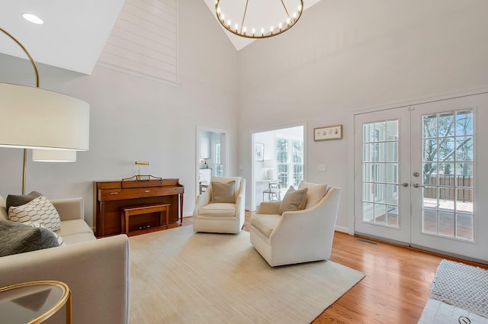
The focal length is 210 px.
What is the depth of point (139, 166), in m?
3.95
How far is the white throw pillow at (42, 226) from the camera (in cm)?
139.7
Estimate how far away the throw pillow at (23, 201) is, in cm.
203.1
